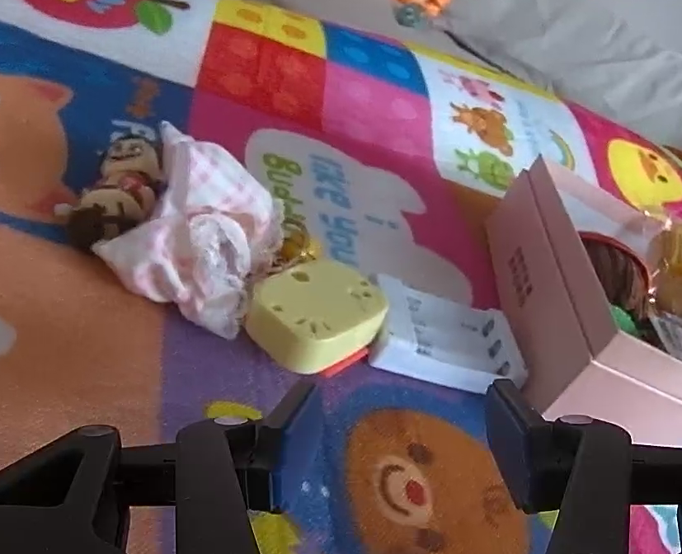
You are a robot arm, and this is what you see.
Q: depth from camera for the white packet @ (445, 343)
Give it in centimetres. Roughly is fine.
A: about 27 centimetres
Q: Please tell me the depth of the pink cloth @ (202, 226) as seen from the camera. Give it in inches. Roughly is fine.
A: about 8 inches
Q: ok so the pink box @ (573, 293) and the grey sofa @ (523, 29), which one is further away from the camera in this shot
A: the grey sofa
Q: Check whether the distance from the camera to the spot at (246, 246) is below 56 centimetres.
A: yes
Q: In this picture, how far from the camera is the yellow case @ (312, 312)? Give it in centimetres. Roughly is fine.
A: about 23 centimetres
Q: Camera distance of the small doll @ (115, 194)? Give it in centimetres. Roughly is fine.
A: about 22 centimetres
